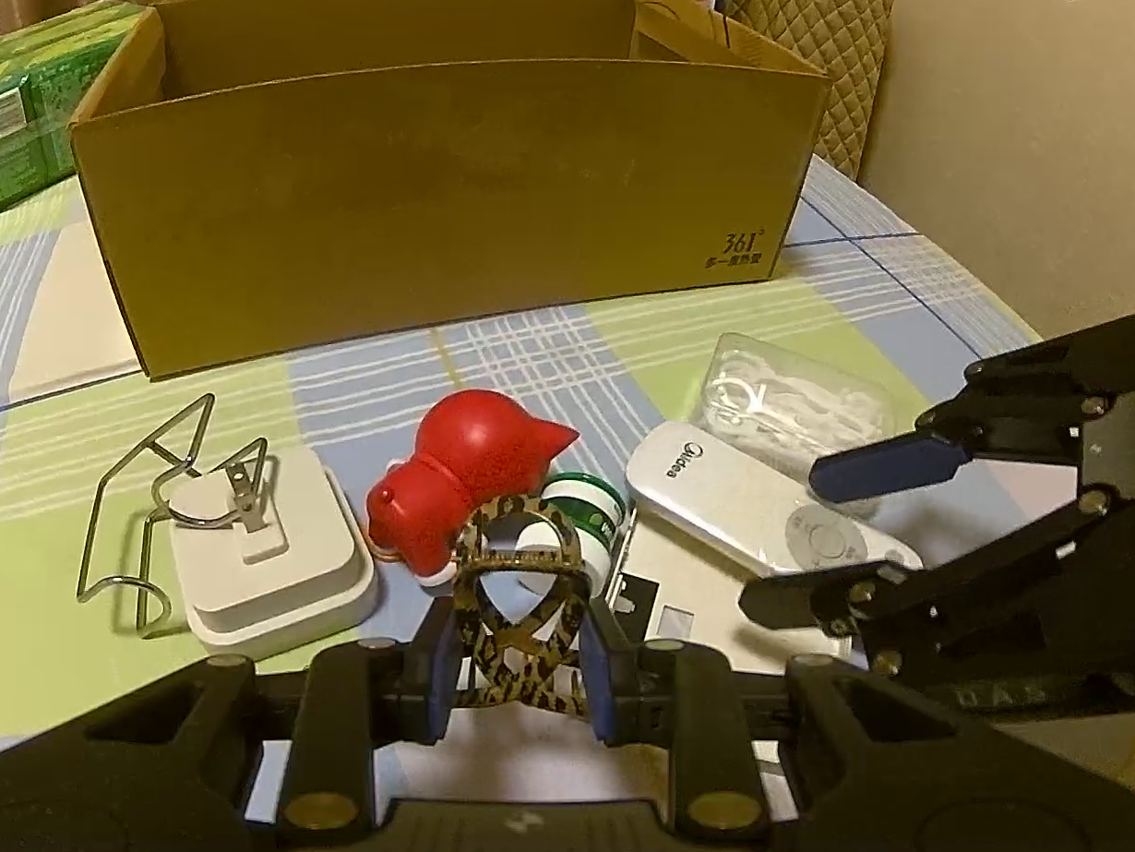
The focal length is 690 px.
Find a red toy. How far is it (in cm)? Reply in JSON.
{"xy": [477, 448], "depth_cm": 22.2}
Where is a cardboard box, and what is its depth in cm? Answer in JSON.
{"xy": [344, 156], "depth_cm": 23.7}
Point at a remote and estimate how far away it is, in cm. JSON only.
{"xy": [687, 477], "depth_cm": 23.7}
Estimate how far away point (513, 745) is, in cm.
19.2
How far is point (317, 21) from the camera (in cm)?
35.9
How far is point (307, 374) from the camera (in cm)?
29.3
